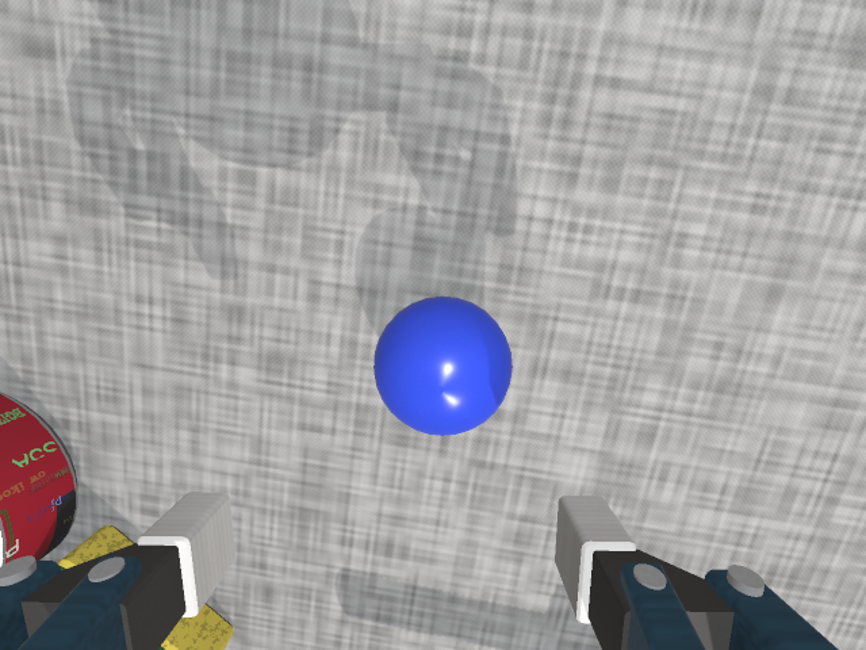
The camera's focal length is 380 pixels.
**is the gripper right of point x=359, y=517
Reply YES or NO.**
YES

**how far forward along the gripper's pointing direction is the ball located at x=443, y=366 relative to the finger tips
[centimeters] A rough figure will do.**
About 2cm

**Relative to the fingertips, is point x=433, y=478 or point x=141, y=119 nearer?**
Point x=433, y=478

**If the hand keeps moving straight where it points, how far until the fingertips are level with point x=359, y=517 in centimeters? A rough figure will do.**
About 6cm

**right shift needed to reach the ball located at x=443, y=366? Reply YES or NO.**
YES

